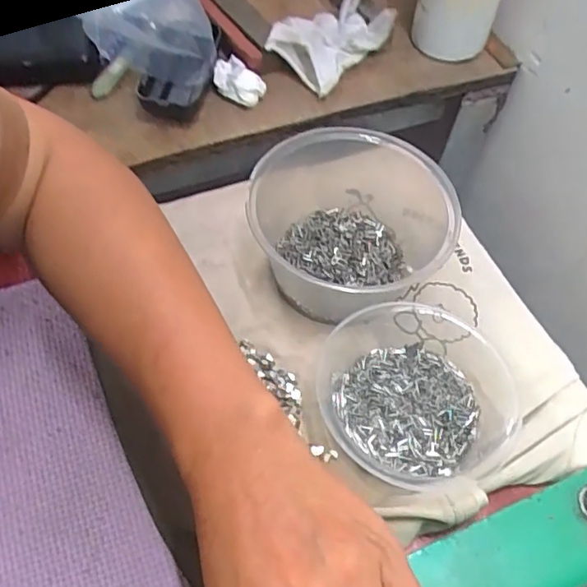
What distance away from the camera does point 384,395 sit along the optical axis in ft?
1.225

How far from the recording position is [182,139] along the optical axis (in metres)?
0.463

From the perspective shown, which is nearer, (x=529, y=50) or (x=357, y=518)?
(x=357, y=518)

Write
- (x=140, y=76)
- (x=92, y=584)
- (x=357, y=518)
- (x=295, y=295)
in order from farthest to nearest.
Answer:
(x=140, y=76) → (x=295, y=295) → (x=92, y=584) → (x=357, y=518)

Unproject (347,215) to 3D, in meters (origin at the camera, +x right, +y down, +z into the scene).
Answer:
(0.043, -0.062, 0.458)

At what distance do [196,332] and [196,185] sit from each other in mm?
263

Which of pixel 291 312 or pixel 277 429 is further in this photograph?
pixel 291 312

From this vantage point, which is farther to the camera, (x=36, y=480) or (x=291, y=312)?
(x=291, y=312)

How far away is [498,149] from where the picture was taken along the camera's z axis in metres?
0.584

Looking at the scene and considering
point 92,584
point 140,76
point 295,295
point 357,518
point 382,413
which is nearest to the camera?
point 357,518

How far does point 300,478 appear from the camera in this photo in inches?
9.12

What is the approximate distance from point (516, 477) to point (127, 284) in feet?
0.857

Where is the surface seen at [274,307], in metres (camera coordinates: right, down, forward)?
(-0.014, 0.011, 0.420)

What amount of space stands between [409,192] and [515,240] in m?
0.223

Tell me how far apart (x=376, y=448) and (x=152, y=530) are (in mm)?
140

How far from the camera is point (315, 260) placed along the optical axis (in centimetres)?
42.8

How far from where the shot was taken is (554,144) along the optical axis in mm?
545

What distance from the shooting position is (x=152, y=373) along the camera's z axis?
25.6cm

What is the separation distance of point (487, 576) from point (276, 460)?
137mm

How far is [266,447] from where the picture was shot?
0.241m

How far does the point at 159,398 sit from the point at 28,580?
158 millimetres

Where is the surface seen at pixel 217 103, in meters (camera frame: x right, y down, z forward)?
(-0.064, -0.159, 0.481)

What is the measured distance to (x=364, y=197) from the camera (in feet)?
1.593
